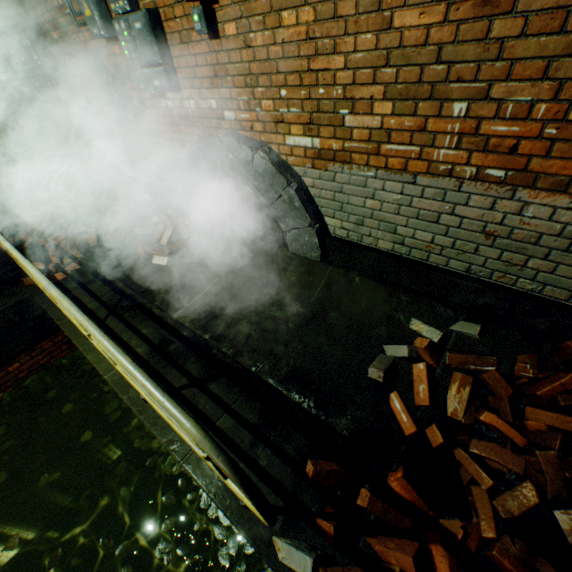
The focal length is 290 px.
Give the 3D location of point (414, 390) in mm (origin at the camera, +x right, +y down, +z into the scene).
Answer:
(983, 798, 2191)

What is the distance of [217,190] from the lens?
379 centimetres

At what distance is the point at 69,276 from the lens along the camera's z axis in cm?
422

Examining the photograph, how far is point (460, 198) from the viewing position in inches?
80.7

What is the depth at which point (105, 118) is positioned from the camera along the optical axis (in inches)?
182

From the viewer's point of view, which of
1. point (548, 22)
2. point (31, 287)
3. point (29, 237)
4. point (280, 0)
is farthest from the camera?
point (29, 237)

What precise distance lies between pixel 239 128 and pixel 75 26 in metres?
2.96

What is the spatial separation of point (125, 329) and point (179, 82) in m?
2.81

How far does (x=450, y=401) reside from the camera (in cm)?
207

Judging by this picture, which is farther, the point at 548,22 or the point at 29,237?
the point at 29,237

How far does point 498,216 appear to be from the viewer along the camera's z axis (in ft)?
6.45

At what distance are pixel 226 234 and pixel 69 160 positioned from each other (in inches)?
154

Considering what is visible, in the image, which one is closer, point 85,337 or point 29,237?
point 85,337

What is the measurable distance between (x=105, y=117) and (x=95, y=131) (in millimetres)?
755

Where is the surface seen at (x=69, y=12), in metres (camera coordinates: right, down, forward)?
(-2.75, -3.48, 3.63)

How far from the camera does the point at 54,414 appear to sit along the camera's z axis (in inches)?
193

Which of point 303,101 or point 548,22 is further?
point 303,101

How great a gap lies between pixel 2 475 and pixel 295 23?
18.1 feet

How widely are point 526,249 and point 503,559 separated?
5.86 ft

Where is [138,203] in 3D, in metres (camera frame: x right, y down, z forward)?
(-2.59, -1.45, 5.00)

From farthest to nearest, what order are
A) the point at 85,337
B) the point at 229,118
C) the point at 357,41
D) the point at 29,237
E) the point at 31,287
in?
the point at 29,237
the point at 31,287
the point at 85,337
the point at 229,118
the point at 357,41

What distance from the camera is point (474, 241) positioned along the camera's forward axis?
2156 millimetres

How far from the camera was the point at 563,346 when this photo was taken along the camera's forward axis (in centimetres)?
199
